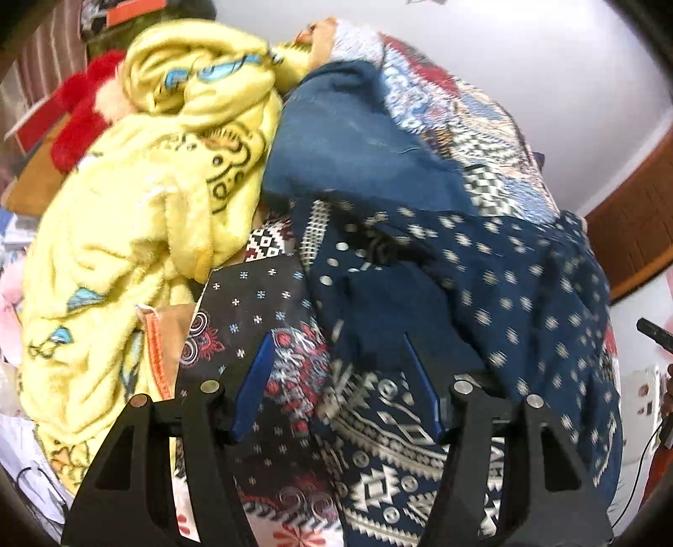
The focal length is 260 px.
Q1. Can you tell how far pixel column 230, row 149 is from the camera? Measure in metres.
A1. 0.205 metres.

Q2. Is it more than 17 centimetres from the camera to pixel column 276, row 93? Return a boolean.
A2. True

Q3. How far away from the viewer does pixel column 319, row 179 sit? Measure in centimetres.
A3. 22.7 centimetres.

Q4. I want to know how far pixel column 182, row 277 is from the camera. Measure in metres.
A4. 0.200 metres.

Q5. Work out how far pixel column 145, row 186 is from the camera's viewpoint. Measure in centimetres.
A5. 14.5 centimetres.

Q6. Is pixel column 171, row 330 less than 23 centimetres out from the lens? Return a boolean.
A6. True

